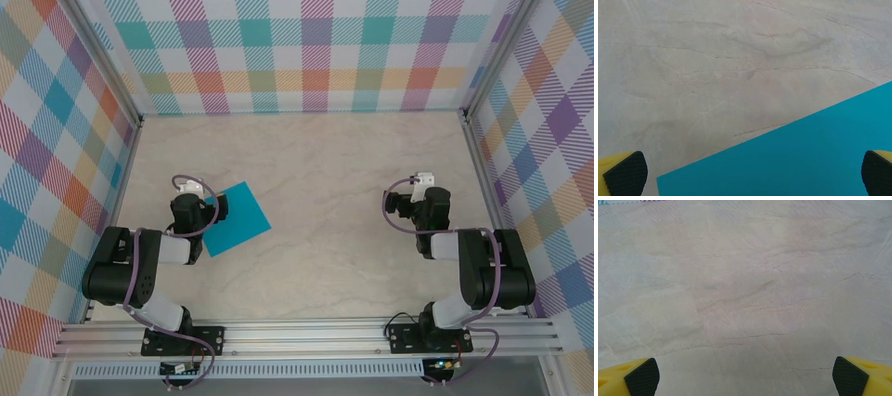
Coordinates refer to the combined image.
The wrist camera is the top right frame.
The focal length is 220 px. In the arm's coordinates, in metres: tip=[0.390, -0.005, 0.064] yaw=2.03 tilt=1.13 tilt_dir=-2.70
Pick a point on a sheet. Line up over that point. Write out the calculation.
Sheet: at (811, 163)
Where the gripper would land: (750, 189)
Offset right in the picture ≈ 0.039 m
Offset up in the picture ≈ 0.015 m
Picture right, in the arm's axes = (cos(yaw), sin(yaw)) = (cos(2.03), sin(2.03)) = (-0.443, 0.896)
Picture up, in the arm's axes = (-sin(yaw), cos(yaw)) = (-0.896, -0.443)
Move = offset right × picture right + offset up × picture up = 0.039 × (-0.443, 0.896) + 0.015 × (-0.896, -0.443) = (-0.031, 0.028) m
Target = tip + move = (0.390, -0.005) + (-0.031, 0.028) = (0.359, 0.023) m
Distance to move = √((-0.031)² + 0.028²) = 0.042 m
Lined up to begin with (within 0.02 m)? 0.042 ≥ 0.02, so no
